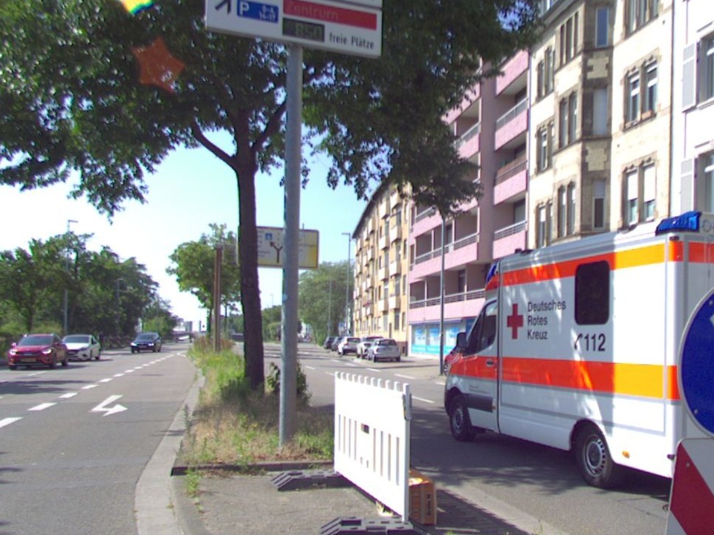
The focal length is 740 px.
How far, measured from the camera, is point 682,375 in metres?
2.34

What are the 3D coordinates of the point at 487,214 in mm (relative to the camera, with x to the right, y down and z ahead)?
(6850, -2638, 38517)

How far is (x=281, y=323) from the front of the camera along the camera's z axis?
8895 mm

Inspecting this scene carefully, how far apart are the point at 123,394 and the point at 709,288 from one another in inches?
761

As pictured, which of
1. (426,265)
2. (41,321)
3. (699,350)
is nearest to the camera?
(699,350)

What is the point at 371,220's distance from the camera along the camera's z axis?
75404 millimetres

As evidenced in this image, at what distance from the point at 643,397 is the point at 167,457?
5.86 meters

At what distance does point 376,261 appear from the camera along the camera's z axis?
7241 cm

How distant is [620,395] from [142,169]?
12721 mm

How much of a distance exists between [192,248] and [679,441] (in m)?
48.0

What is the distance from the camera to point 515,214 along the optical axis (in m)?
38.5

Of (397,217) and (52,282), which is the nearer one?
(52,282)

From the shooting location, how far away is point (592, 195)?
27096mm

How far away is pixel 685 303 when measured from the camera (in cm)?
229

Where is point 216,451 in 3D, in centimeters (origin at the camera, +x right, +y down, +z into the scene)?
(-158, 203, 840)

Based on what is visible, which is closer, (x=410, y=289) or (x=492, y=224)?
(x=492, y=224)

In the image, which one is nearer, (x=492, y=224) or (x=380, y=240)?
(x=492, y=224)

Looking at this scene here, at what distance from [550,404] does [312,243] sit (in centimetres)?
3423

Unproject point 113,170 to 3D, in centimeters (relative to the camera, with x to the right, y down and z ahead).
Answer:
(-539, -208, 1727)

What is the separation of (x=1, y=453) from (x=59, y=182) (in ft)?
25.0

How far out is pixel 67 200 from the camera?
17.2 m

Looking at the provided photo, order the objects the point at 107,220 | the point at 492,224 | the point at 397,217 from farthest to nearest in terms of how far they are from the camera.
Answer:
the point at 397,217 → the point at 492,224 → the point at 107,220

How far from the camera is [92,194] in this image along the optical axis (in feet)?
55.8
